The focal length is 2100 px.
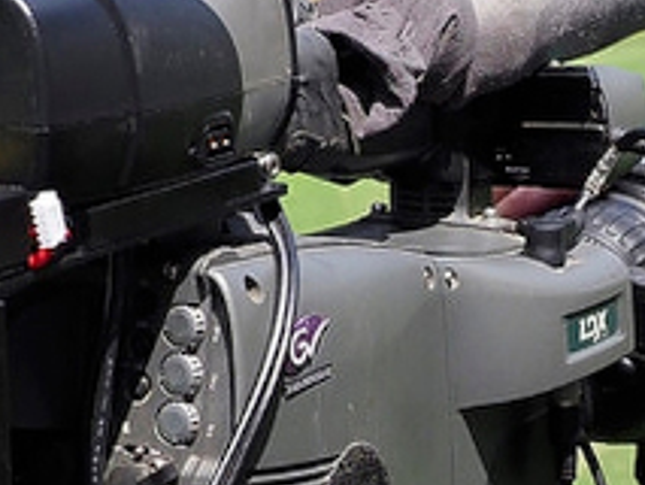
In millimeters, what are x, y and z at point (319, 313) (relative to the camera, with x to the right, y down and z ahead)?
(-1, 44, 1311)

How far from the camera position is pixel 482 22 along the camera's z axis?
1573mm

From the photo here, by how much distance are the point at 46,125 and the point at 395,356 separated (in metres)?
0.39

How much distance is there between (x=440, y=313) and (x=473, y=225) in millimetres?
275

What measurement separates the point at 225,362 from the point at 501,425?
1.24 ft

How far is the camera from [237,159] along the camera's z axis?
1.27m

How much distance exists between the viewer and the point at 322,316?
1.31 meters

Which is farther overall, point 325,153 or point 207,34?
point 325,153

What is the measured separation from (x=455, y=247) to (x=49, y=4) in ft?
2.04

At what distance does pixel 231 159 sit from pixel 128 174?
116 mm

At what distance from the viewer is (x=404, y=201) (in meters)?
1.77

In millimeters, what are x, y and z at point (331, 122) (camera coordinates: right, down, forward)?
(6, -84, 1482)

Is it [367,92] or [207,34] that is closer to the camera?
[207,34]

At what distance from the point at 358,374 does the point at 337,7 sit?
0.32 m

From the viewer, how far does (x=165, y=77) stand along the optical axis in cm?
117

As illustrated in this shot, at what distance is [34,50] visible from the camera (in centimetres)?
107

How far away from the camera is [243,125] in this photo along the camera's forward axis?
4.15 ft

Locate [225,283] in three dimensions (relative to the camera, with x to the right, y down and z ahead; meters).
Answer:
(-0.06, 0.02, 1.24)

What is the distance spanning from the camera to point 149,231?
1.19m

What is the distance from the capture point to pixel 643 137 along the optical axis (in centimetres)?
190
